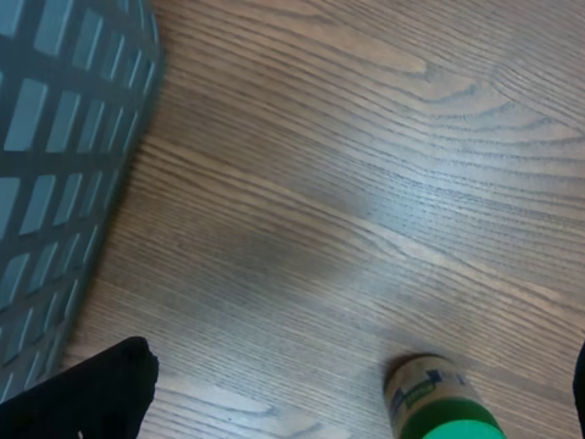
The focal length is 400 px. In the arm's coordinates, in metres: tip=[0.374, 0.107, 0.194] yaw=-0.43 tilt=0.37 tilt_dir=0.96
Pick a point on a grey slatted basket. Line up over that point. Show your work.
Grey slatted basket: at (59, 59)
Going straight down, the gripper lands at: (327, 240)
Error right in the picture ~ -0.103 m
Error up in the picture ~ 0.088 m
Picture right, in the arm's axes = (cos(yaw), sin(yaw)) = (cos(-0.43), sin(-0.43)) = (0.909, -0.417)
Picture up, in the arm's axes = (-sin(yaw), cos(yaw)) = (0.417, 0.909)
Move = error right * picture right + error up * picture up = -0.103 * (0.909, -0.417) + 0.088 * (0.417, 0.909) = (-0.057, 0.123) m
New position = tip + move = (0.374, 0.107) + (-0.057, 0.123) = (0.317, 0.230) m
Distance to move = sqrt((-0.057)**2 + 0.123**2) = 0.136 m
Lined up already (within 0.02 m)? 0.136 >= 0.02, so no
